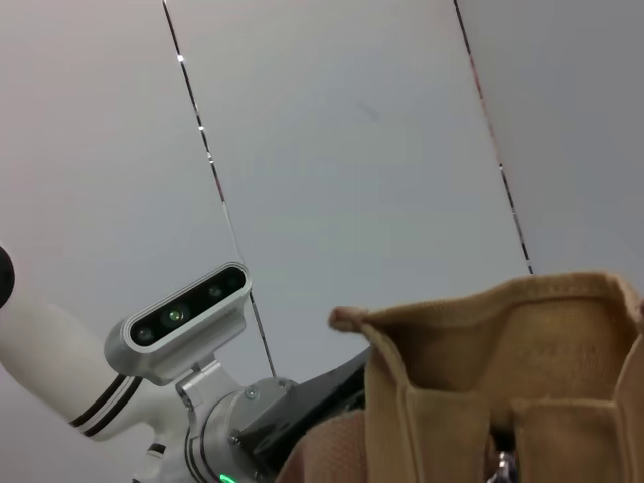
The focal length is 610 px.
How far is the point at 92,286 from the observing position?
79.4cm

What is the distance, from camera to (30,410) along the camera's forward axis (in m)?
0.766

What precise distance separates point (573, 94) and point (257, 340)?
1.722 ft

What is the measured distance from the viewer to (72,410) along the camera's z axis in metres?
0.431

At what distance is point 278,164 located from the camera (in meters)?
0.855

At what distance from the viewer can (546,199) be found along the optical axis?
0.874 meters

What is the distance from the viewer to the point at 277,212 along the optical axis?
2.800 feet

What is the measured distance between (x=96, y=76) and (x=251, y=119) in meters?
0.206

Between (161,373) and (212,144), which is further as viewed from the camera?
(212,144)

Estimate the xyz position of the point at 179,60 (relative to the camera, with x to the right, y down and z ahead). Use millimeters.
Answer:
(-201, -246, 828)

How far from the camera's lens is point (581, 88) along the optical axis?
2.493ft

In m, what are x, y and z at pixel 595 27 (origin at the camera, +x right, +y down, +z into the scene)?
(0.308, -0.250, 0.713)

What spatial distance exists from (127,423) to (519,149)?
2.187 feet

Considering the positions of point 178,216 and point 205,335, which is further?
point 178,216

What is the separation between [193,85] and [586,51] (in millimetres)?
500

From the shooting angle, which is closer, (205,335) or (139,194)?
(205,335)

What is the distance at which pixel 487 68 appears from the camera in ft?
2.947

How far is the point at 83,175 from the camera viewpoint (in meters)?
0.794

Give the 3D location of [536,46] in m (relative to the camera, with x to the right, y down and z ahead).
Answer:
(0.272, -0.257, 0.806)

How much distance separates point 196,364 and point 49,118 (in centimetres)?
54.5

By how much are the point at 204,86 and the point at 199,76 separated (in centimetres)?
1.4
